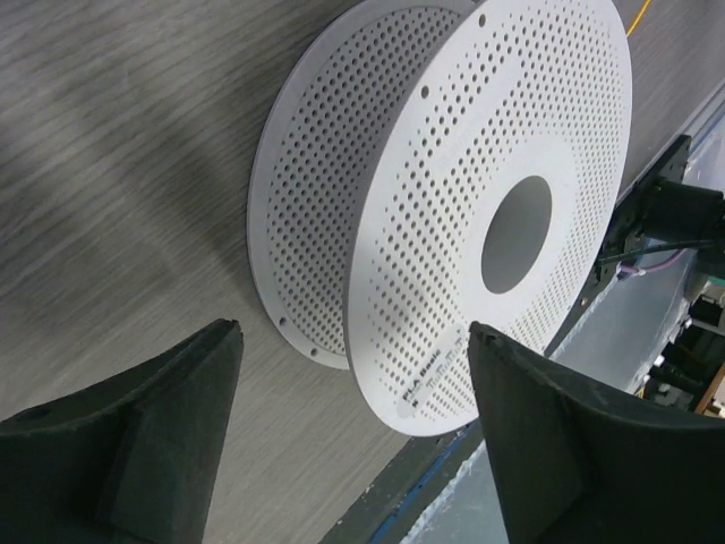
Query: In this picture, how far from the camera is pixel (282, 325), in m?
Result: Approximately 0.210 metres.
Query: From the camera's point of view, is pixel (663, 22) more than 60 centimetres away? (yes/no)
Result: No.
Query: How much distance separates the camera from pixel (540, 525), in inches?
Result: Maybe 3.5 inches.
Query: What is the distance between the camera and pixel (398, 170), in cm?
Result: Pixel (398, 170) sits about 13.1 centimetres away.
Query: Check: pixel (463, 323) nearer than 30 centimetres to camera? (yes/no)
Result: Yes.
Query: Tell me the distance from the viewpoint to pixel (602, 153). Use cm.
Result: I'd estimate 21.6 centimetres.
